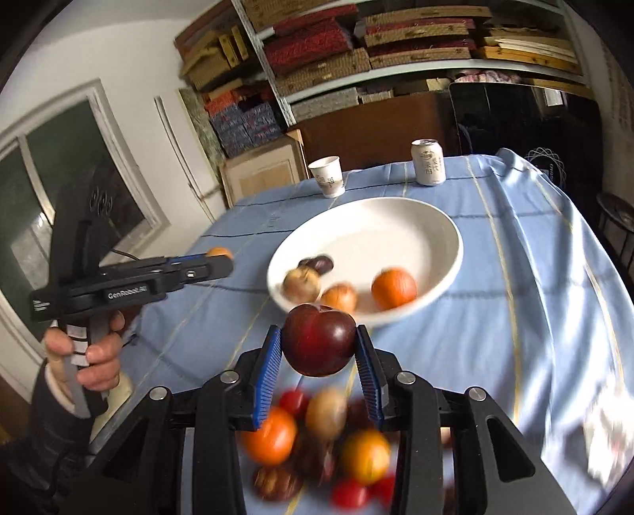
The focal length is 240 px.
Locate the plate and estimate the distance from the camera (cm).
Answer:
[380, 238], 36.0 cm

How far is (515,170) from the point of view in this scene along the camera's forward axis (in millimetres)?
357

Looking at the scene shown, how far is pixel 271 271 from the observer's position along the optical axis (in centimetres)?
33.2

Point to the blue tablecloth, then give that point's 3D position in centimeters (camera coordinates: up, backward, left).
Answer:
[514,317], at (-4.9, -18.8, -20.2)

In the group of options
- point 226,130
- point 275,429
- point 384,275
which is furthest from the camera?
point 226,130

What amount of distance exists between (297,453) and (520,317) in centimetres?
24.4

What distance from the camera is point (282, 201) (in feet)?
2.116

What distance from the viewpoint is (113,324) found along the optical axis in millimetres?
138

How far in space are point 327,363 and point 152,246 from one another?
148.1cm

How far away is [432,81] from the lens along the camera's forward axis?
0.881 m

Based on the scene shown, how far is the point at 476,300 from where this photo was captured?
0.737 feet

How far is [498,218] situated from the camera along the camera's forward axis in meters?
0.302

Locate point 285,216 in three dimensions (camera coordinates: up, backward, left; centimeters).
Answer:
(12.6, -55.8, 7.7)

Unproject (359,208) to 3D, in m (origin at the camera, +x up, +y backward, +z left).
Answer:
(0.105, -0.403, -0.070)

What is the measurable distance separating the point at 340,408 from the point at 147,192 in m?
1.564

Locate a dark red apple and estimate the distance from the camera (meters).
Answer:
(318, 345), 0.110 meters

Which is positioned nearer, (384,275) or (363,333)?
(363,333)

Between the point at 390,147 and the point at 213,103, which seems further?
the point at 213,103

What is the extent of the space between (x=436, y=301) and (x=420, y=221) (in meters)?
0.141

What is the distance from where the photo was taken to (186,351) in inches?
12.51
